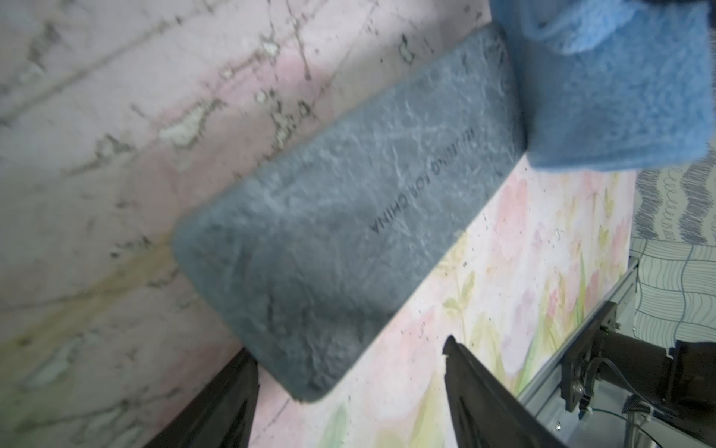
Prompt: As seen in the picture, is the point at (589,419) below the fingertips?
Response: yes

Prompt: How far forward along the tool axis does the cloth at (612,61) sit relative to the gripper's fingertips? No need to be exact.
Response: about 5 cm

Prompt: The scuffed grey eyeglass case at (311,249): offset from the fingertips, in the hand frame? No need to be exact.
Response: left 1 cm, up 5 cm and back 0 cm

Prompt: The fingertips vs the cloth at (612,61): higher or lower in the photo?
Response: lower

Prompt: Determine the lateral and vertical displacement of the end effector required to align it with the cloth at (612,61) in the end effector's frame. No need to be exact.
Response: right 10 cm and up 9 cm

